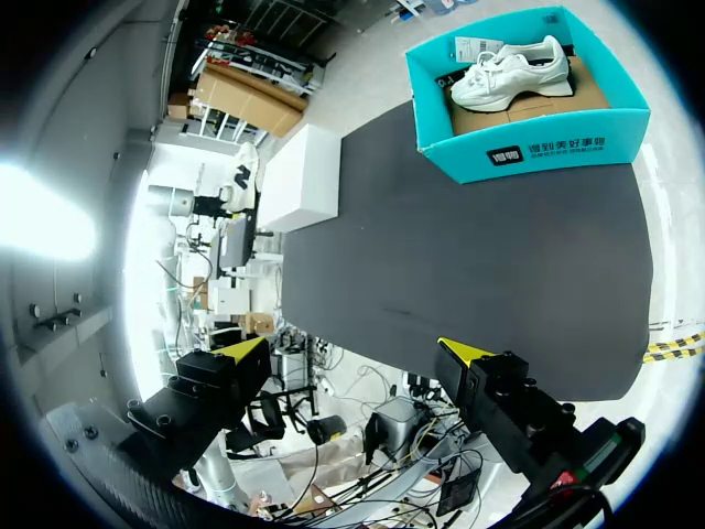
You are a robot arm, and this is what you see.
Camera-wise, point column 377, row 435 or point column 226, row 81, which is closer? Point column 377, row 435
What is the Euclidean distance between point column 303, row 241 and point column 340, row 302? About 0.322 m
Given point column 340, row 302 and point column 459, row 108, return the one closer to the camera. Point column 459, row 108
Is point column 543, row 233 located more distant from the camera compared to point column 376, row 420? No
Find the distance between point column 303, row 241 and the camera. About 0.887 m
